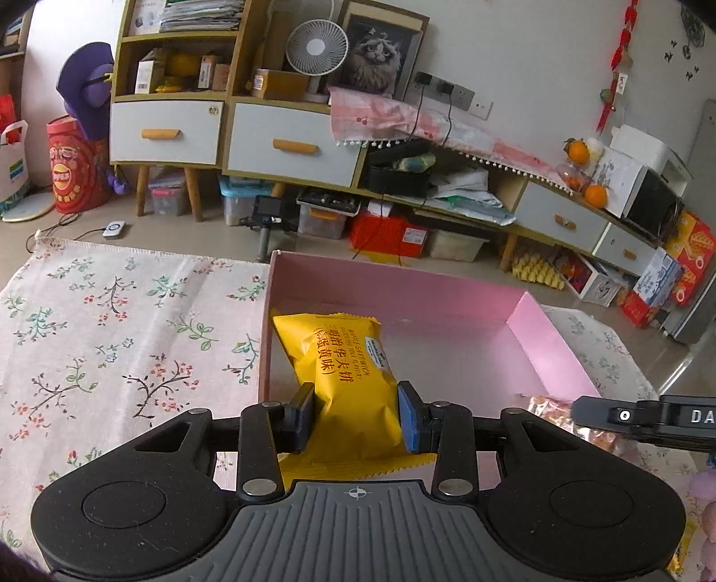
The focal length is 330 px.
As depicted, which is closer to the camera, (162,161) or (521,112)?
(162,161)

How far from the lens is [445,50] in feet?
2.904

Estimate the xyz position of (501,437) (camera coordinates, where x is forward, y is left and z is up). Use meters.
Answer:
(0.089, -0.043, -0.039)

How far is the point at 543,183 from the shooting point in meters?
0.947

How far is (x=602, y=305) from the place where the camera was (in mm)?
1290

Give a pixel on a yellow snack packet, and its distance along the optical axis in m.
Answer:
[344, 372], 0.141 m

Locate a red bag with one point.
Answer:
(67,165)

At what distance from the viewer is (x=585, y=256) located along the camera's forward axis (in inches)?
49.46

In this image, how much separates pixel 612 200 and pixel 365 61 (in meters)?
1.100

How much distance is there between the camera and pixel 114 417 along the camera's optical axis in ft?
0.520

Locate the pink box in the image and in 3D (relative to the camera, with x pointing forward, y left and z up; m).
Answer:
[554, 354], at (0.269, -0.180, -0.042)

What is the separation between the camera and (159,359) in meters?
0.203

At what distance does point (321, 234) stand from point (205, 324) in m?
0.846

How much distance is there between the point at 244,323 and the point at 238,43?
0.813m

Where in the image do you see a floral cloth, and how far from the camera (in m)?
(111, 331), 0.205 m

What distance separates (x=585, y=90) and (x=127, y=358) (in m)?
1.656

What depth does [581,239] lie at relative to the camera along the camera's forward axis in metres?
1.100

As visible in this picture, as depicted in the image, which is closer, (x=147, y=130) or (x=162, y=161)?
(x=147, y=130)

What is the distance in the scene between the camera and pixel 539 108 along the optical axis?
1010 millimetres

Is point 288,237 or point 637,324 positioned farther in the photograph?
point 637,324

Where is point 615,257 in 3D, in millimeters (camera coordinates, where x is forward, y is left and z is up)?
(1151, -1135, 231)

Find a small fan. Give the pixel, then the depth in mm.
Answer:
(316, 46), 736 mm
